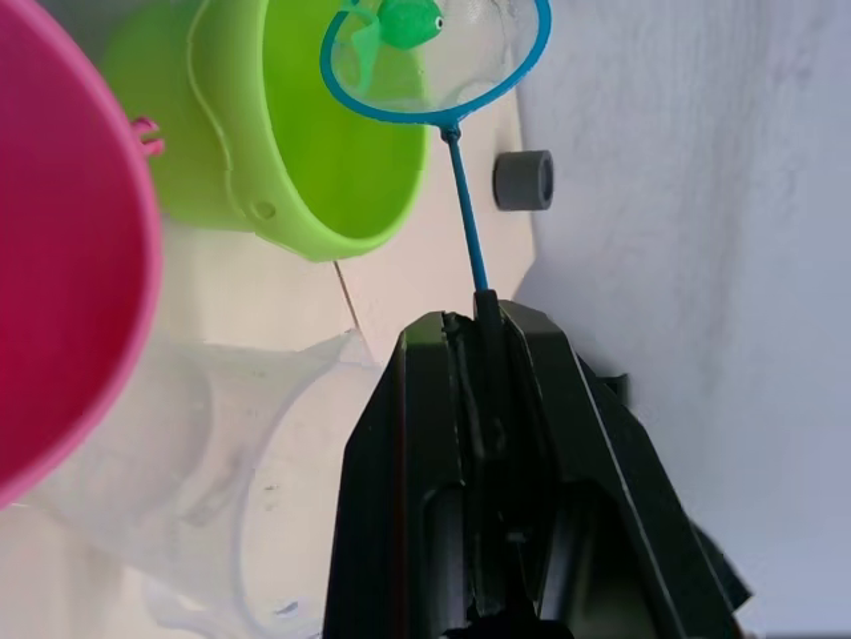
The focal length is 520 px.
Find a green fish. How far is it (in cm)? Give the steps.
Position in the image: (406, 20)
Opposite edges: (354, 49), (440, 31)
Span in pixels = √((440 - 354)² + (49 - 31)²) = 88 px
Actual span ≈ 2.8 cm
Distance from the camera = focal length × actual span / span in pixels = 520 × 2.8 / 88 = 16.5 cm
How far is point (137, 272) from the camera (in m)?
0.13
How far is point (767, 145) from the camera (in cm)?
56.1
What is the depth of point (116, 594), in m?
0.20
